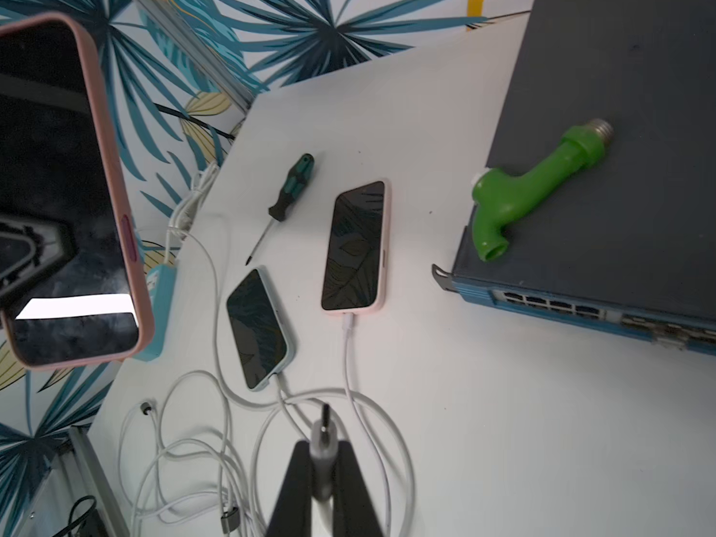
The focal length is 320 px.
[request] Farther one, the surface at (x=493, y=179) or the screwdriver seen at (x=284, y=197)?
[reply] screwdriver seen at (x=284, y=197)
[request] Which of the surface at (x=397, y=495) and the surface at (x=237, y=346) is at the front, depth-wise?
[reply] surface at (x=397, y=495)
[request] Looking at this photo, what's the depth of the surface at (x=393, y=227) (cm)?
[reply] 36.8
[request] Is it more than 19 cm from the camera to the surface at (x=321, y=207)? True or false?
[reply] true
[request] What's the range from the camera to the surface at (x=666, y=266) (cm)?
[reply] 20.4
